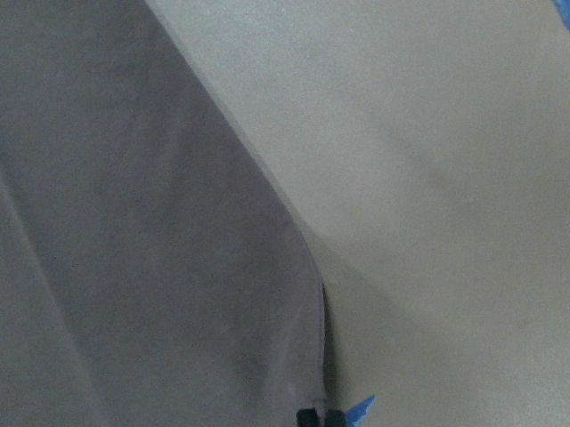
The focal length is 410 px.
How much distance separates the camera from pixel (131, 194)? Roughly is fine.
22 centimeters.
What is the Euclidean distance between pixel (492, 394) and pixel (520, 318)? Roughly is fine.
4 centimeters.
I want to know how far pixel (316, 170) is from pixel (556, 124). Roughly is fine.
11 centimeters.
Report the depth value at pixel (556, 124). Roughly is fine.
19 centimeters.
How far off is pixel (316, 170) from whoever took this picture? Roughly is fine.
21 centimeters.
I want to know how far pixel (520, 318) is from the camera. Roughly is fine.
19 centimeters.
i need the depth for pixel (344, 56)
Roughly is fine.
21 centimeters.
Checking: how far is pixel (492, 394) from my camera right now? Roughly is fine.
19 centimeters.
